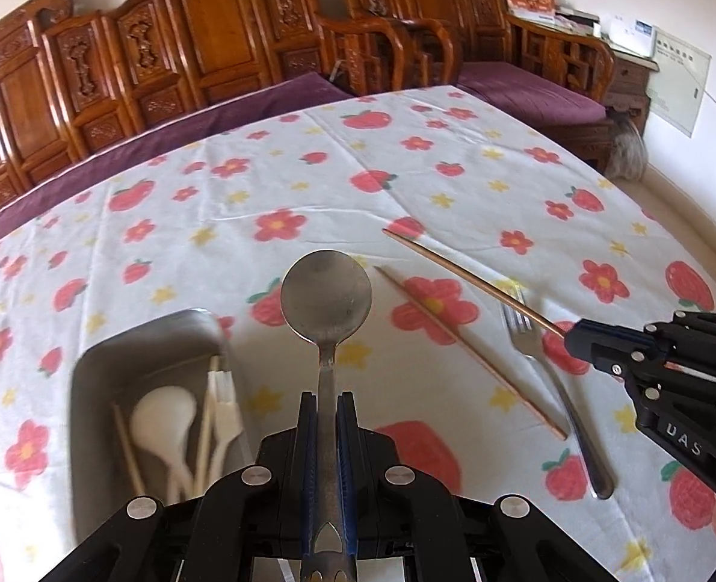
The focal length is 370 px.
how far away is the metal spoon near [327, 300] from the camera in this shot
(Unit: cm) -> Approx. 15.6 centimeters.
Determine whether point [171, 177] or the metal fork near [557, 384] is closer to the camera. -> The metal fork near [557, 384].
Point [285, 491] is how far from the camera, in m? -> Approx. 0.073 meters.
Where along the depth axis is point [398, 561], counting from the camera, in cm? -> Approx. 17.1 centimeters.
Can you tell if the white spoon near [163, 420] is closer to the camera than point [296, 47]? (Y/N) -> Y.
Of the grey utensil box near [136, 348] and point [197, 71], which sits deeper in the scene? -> Point [197, 71].
